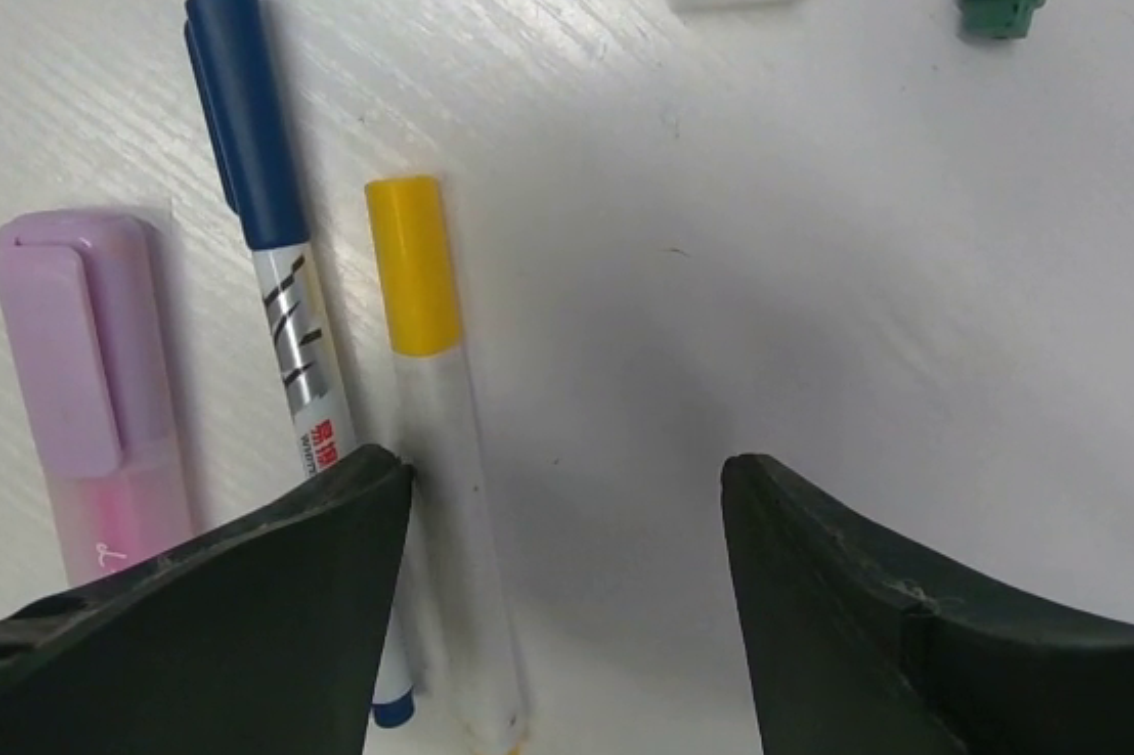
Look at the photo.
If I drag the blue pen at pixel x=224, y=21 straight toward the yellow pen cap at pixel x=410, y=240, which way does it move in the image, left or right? right
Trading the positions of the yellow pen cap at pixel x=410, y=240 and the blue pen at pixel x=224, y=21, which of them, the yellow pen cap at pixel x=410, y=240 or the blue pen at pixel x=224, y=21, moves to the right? the blue pen
